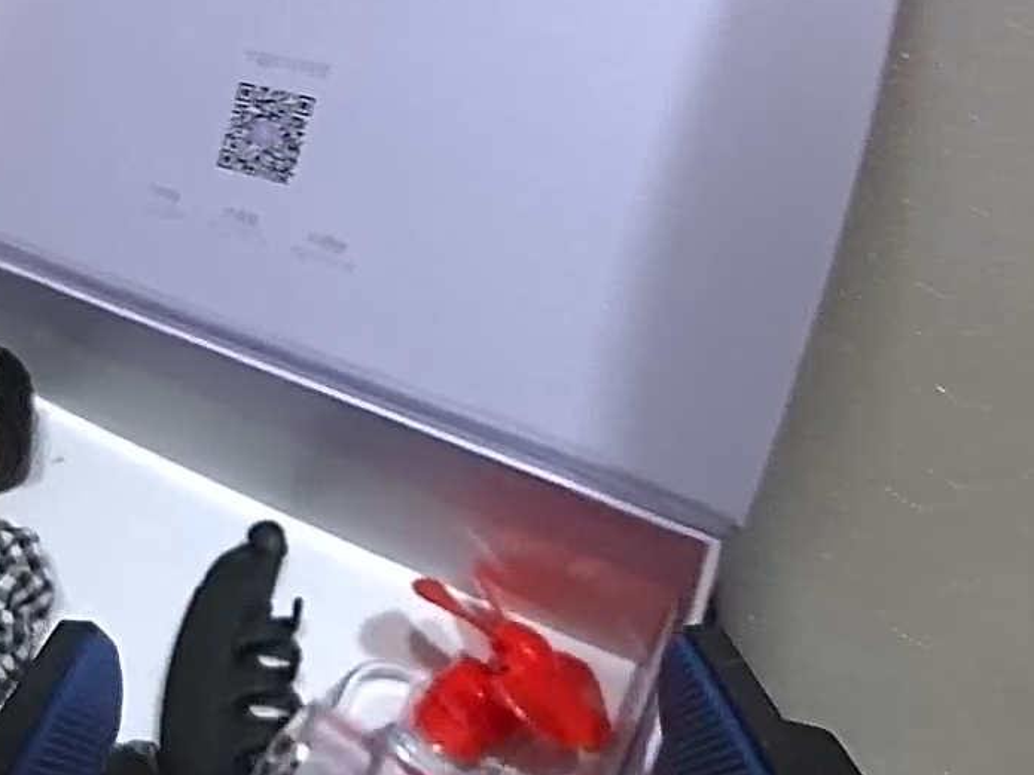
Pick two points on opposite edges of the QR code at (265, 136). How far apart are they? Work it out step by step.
Actual span ≈ 1.9 cm
Edges: (255, 176), (278, 88)
Span in the image = √((278 - 255)² + (176 - 88)²) = 91 px
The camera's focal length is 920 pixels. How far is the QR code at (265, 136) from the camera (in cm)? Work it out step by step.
Distance = focal length · actual span / span in the image = 920 · 1.9 / 91 = 19.2 cm
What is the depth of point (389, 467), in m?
0.188
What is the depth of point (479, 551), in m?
0.193
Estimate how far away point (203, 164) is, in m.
0.188
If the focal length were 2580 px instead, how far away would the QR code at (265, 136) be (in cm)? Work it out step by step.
Distance = focal length · actual span / span in the image = 2580 · 1.9 / 91 = 53.9 cm
